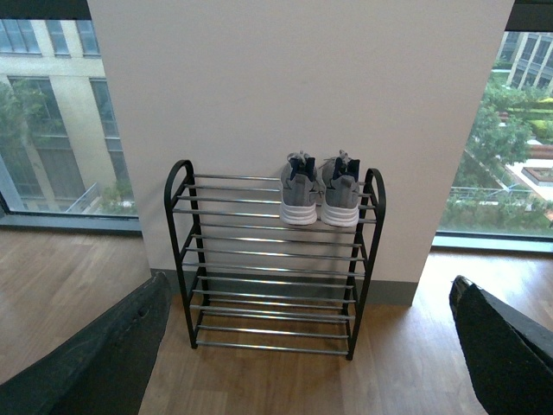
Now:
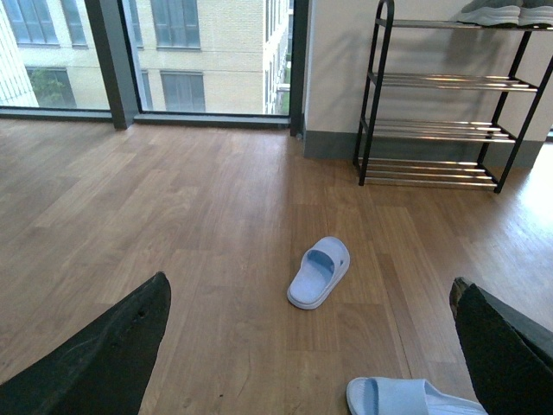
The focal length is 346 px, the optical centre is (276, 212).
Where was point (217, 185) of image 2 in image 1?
hidden
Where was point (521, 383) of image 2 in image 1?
on the gripper
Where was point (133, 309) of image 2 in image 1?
on the gripper
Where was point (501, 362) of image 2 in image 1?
on the gripper
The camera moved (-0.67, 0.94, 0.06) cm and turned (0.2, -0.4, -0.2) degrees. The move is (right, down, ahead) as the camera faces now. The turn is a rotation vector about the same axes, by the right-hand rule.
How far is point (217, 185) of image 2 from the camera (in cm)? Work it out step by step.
Same point in image 1: hidden, so can't triangulate
Depth ~ 119.0 cm
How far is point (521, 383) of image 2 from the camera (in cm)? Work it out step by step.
Same point in image 1: it moves with the camera, so can't triangulate
Depth ~ 7.3 cm
